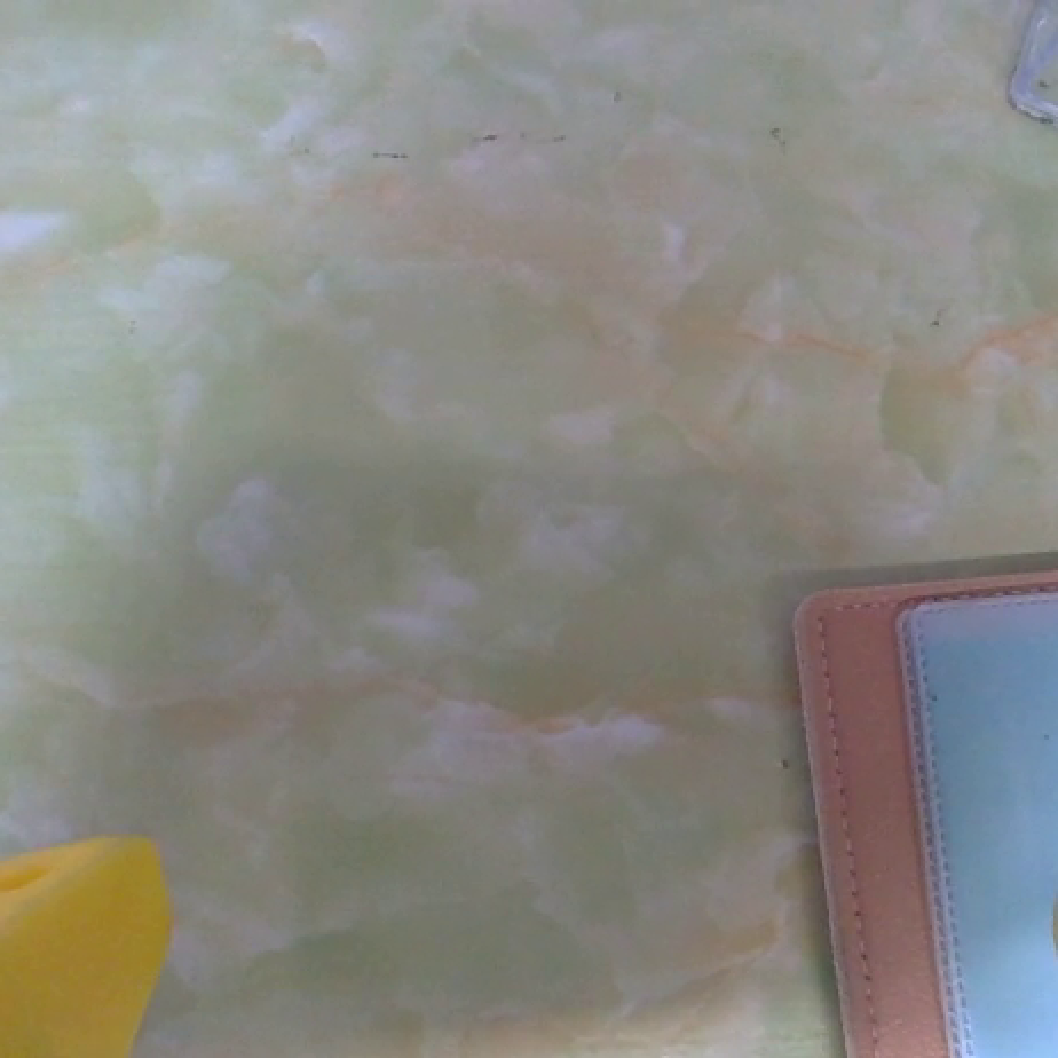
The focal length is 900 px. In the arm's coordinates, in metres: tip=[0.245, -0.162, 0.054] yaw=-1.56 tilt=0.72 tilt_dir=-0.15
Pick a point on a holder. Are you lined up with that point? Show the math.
Holder: at (878, 871)
Where the gripper would land if lowered straight down: (571, 801)
Error right in the image: about 0.048 m
Error up in the image: about -0.011 m
Image right, in the arm's axes = (cos(yaw), sin(yaw)) = (cos(-1.56), sin(-1.56)) = (0.011, -1.000)
Image up, in the arm's axes = (-sin(yaw), cos(yaw)) = (1.000, 0.011)
Move = error right * image right + error up * image up = 0.048 * (0.011, -1.000) + (-0.011) * (1.000, 0.011) = (-0.010, -0.048) m
Goal = tip + move = (0.245, -0.162) + (-0.010, -0.048) = (0.235, -0.210) m
Distance to move = sqrt((-0.010)^2 + (-0.048)^2) = 0.049 m
Lined up (within 0.02 m)? 0.049 >= 0.02, so no
